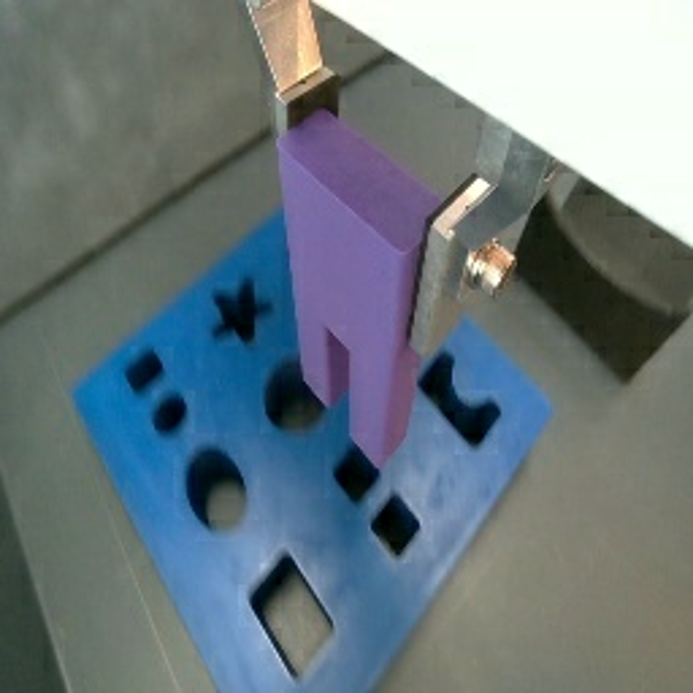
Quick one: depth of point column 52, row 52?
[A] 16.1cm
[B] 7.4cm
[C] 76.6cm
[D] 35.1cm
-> [D]
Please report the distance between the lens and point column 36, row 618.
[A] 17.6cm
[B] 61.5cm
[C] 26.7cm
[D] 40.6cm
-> [C]
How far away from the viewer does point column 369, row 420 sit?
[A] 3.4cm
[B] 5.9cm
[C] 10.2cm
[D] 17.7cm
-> [D]
